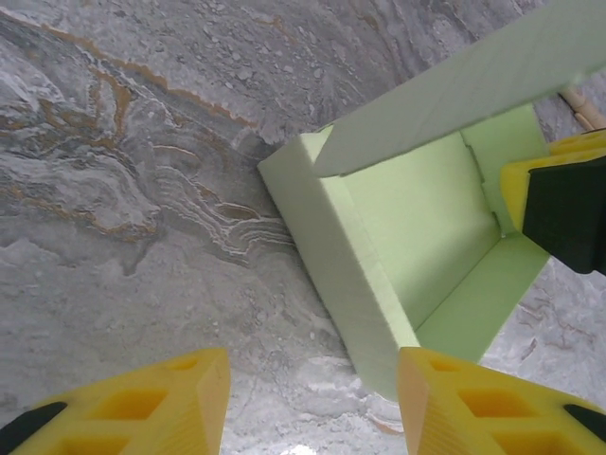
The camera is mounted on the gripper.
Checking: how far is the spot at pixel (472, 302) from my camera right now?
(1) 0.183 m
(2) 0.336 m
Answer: 1
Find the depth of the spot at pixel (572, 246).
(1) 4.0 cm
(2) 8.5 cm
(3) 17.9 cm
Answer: 3
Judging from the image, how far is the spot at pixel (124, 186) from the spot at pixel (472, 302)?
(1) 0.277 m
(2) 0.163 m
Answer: 2
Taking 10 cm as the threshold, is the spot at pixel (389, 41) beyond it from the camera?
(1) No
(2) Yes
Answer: 2
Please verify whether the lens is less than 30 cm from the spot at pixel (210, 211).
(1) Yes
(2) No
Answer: 1
